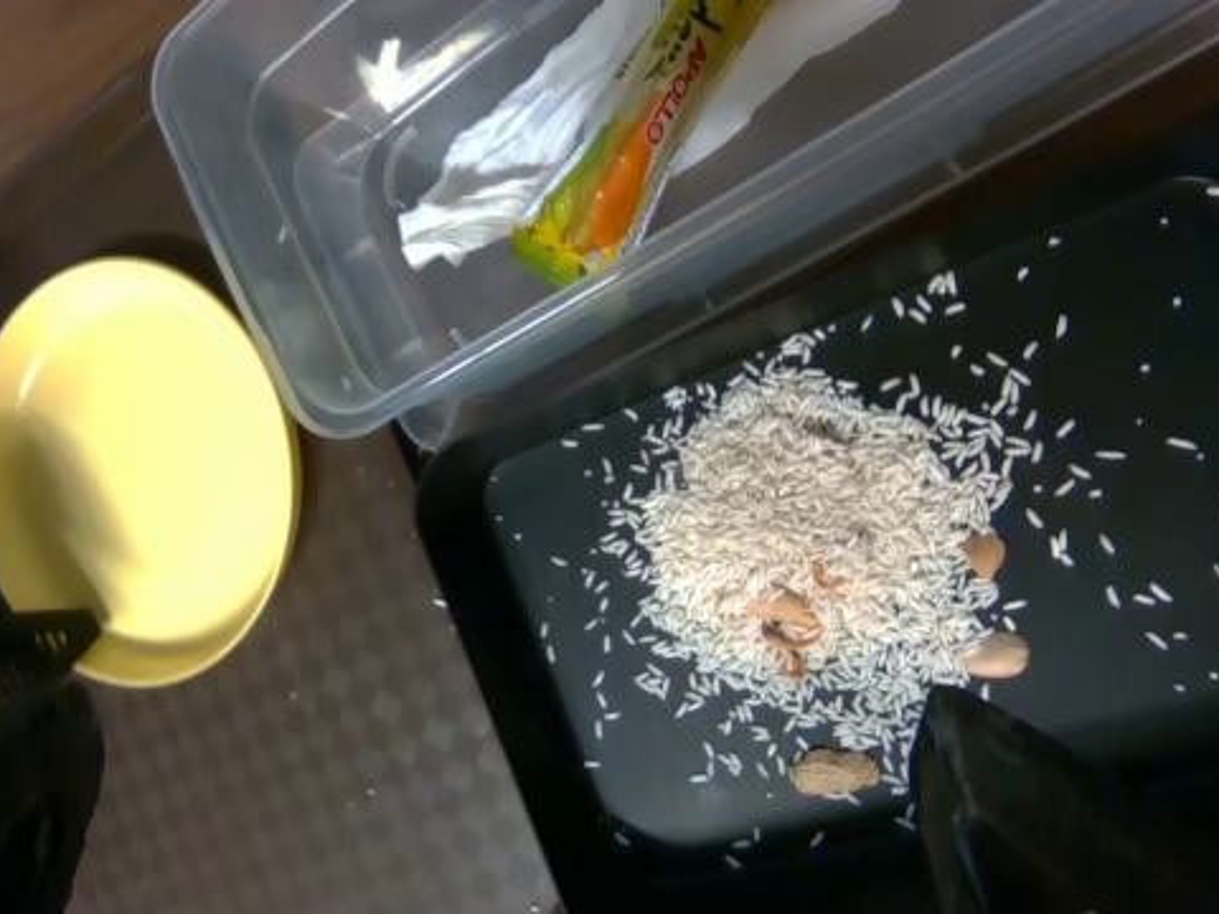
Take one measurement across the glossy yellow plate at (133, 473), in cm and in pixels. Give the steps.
True size ≈ 18.8 cm
Edges: (41, 285), (216, 657)
Apparent size = sqrt((216 - 41)^2 + (657 - 285)^2) = 411 px
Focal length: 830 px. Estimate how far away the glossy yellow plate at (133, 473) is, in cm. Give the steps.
Depth = focal length * true size / apparent size = 830 * 18.8 / 411 = 38.0 cm
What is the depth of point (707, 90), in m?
0.251
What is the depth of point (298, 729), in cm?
35.2
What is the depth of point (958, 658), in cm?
25.8
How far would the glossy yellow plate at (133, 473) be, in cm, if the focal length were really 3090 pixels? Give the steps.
Depth = focal length * true size / apparent size = 3090 * 18.8 / 411 = 141.3 cm
